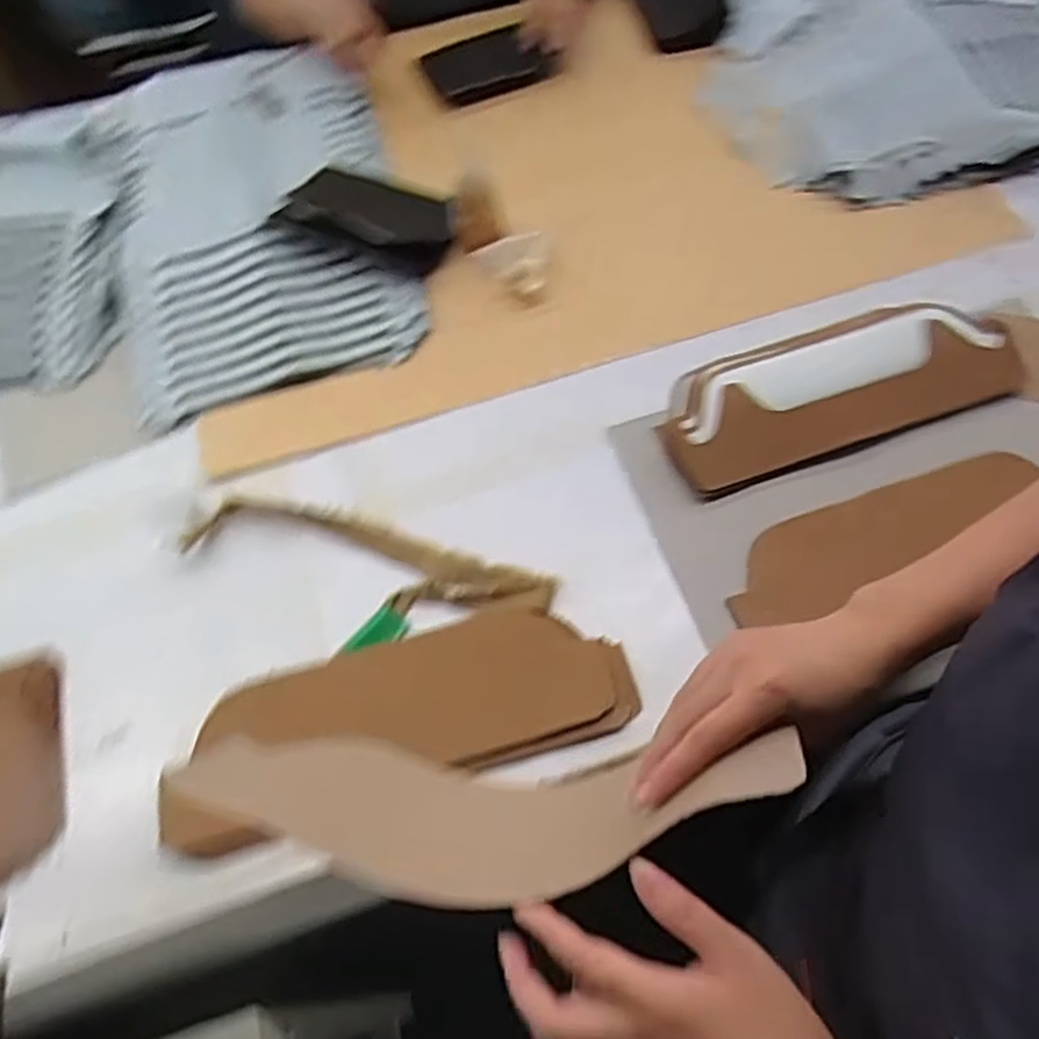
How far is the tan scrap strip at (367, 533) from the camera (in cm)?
83.7
